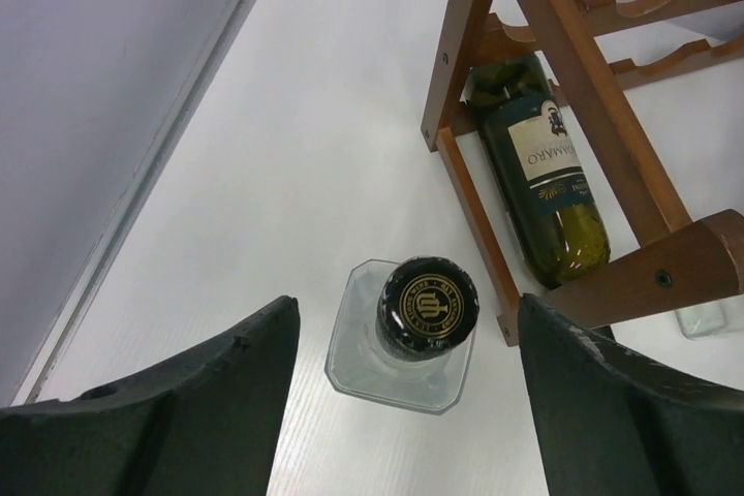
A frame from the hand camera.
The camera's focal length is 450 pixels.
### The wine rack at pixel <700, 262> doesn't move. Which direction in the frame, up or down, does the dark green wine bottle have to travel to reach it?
Down.

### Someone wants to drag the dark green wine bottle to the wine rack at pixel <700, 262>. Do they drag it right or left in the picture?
Right.

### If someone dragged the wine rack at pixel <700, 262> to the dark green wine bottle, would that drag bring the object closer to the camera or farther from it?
Farther.

